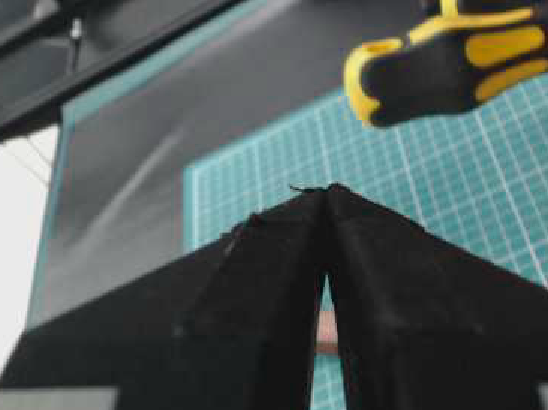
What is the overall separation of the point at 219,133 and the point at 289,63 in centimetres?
7.3

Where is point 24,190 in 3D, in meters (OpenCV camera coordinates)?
(-0.197, -0.011, 0.776)

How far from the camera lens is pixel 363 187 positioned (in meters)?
0.57

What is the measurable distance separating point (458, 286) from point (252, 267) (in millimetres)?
23

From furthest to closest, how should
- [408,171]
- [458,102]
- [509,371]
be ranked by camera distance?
[408,171] → [458,102] → [509,371]

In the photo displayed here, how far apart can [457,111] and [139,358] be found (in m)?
0.24

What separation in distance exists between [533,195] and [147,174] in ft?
1.00

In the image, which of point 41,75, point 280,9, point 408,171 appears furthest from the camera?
point 41,75

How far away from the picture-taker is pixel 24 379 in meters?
0.07

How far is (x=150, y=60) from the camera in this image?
807mm

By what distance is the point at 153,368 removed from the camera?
0.247 ft

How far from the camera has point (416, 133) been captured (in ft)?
1.89

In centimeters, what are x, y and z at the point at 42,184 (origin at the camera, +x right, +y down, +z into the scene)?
(-18.1, -1.6, 76.9)

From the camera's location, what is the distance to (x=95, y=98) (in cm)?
81.6

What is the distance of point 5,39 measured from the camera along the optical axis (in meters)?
0.97

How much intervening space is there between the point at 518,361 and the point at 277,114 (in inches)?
23.36

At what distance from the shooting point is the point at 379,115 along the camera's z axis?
0.999 ft

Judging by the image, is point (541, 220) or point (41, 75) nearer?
point (541, 220)

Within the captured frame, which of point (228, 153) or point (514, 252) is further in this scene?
point (228, 153)

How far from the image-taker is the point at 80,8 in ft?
3.10

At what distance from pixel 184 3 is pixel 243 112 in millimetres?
206

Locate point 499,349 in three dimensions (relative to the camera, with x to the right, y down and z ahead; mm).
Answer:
(18, 11, 76)
